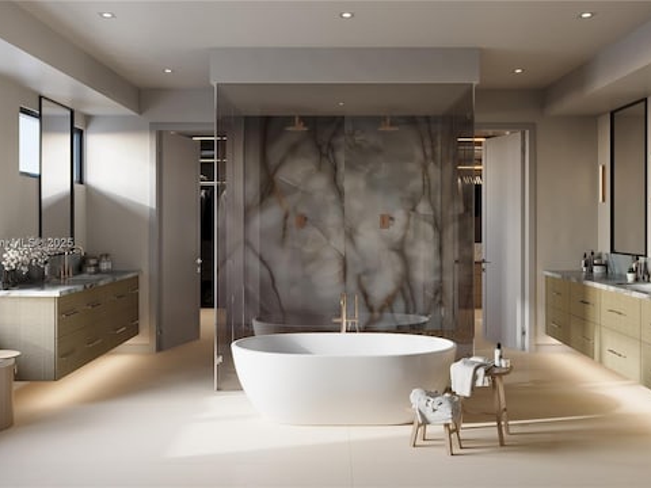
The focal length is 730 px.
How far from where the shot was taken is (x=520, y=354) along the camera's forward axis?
703cm

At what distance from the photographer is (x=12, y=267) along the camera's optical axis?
5201 millimetres

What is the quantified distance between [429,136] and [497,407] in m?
2.22

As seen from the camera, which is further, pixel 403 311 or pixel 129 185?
pixel 129 185

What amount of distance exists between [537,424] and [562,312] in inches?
83.1

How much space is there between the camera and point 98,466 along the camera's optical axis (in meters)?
3.80

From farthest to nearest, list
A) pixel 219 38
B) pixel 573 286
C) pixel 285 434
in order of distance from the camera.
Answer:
pixel 573 286 > pixel 219 38 > pixel 285 434

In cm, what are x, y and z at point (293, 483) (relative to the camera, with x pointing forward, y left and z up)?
(354, 15, -115)

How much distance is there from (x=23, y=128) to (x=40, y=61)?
114 cm

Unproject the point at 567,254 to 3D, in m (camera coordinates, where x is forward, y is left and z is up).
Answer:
(7.09, -2.35, -0.10)

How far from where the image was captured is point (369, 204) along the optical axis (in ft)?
18.5

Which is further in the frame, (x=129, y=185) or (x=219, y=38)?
(x=129, y=185)

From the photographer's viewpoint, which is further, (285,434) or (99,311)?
(99,311)

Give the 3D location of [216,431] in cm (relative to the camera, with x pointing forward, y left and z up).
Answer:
(445, 66, -114)

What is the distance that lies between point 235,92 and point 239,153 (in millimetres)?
453

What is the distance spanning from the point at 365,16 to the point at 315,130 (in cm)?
115

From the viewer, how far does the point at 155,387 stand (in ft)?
18.7

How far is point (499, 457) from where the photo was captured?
3.93 meters

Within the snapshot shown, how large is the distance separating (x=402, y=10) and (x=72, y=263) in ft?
13.0

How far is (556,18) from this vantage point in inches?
183

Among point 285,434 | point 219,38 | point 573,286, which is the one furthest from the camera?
point 573,286

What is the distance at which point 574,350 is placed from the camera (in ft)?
22.4

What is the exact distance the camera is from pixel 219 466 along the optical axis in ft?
12.4
